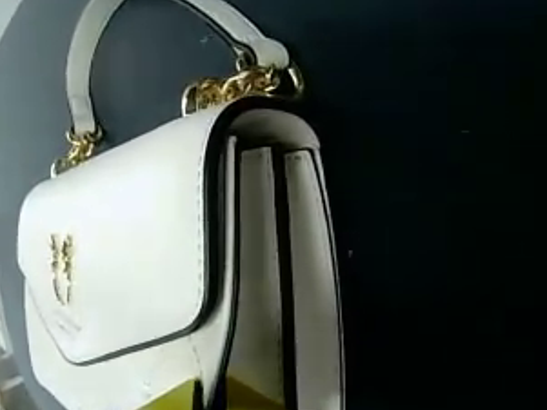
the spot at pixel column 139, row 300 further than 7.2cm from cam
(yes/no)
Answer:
yes
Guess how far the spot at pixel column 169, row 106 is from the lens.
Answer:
17.5cm
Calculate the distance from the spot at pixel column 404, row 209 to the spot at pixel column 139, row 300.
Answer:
8.5cm
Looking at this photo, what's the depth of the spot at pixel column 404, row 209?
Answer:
10.6cm
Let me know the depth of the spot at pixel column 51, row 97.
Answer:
29.7cm
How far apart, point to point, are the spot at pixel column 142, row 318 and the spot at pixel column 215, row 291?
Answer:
3.3cm
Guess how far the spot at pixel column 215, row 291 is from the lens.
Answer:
9.7cm
